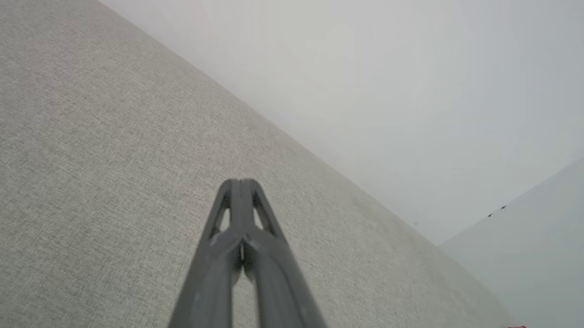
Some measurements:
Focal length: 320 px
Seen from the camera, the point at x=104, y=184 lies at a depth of 21 cm.
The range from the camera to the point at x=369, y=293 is 33 cm.
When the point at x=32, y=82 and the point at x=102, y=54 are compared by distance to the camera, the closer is the point at x=32, y=82.
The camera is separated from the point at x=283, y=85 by 64 cm.
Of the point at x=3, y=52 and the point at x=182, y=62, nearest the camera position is the point at x=3, y=52.
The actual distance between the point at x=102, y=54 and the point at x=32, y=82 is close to 10 cm.
